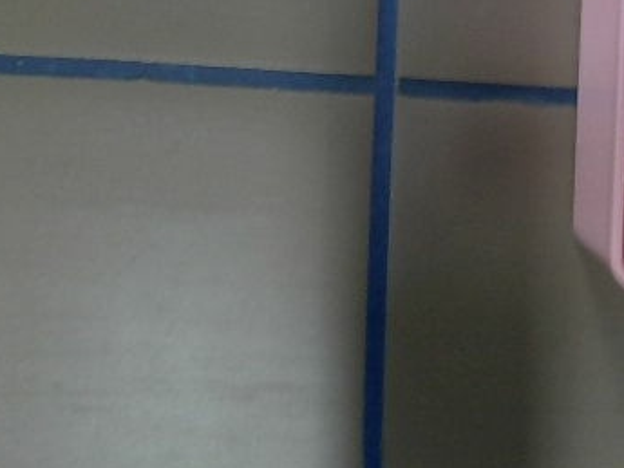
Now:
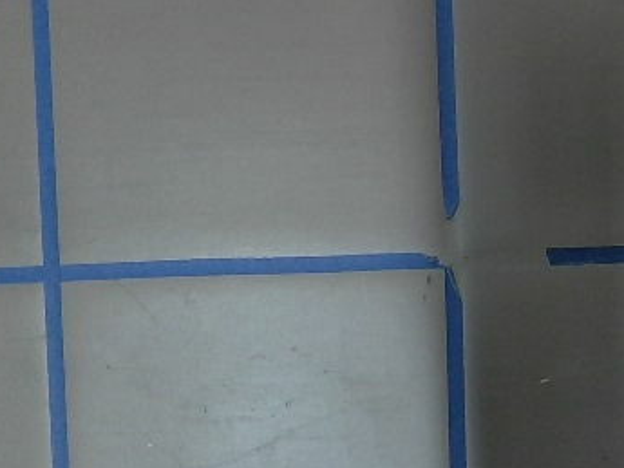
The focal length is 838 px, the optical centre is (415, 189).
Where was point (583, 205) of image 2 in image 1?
out of view
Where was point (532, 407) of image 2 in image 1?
out of view
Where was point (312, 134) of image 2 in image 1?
[215, 388]
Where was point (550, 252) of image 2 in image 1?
out of view
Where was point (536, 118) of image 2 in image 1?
[472, 387]
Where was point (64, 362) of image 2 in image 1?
out of view
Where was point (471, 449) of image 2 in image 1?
out of view
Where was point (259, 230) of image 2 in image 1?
out of view
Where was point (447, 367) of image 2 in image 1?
out of view
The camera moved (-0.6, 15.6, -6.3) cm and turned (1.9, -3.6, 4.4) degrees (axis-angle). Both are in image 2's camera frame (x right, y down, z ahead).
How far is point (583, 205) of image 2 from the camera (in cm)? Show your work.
Same point in image 1: out of view, so can't triangulate
Depth by eye ≈ 49.6 cm
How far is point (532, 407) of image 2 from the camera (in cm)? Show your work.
Same point in image 1: out of view, so can't triangulate
Depth by eye ≈ 50.0 cm
